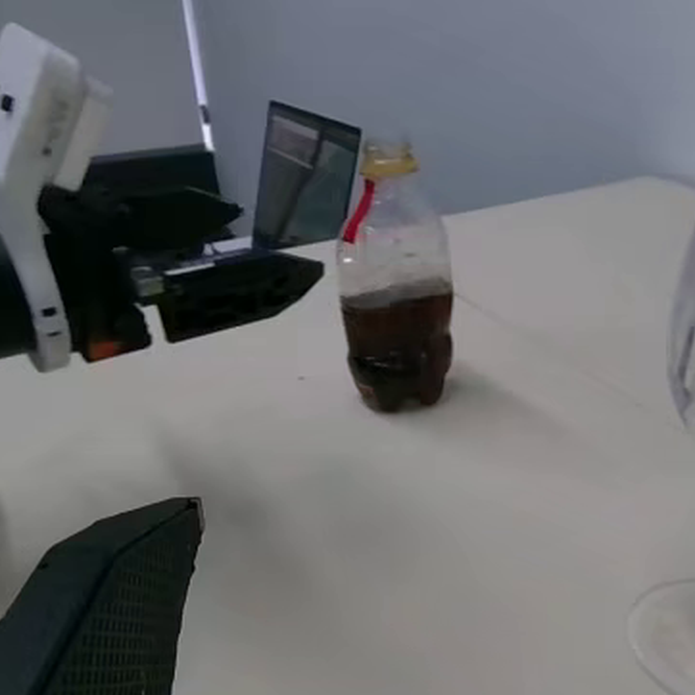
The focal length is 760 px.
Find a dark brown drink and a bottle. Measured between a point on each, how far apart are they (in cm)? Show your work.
Dark brown drink: at (400, 344), depth ≈ 41.3 cm
Bottle: at (396, 281), depth ≈ 39.0 cm
Difference across the image ≈ 3.0 cm
Depth difference = 41.3 - 39.0 = 2.3 cm
Distance = √(difference across the image² + depth difference²) = √(3.0² + 2.3²) = 3.8 cm
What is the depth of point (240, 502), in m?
0.379
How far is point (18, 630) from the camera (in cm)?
6.6
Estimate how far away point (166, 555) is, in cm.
8.8
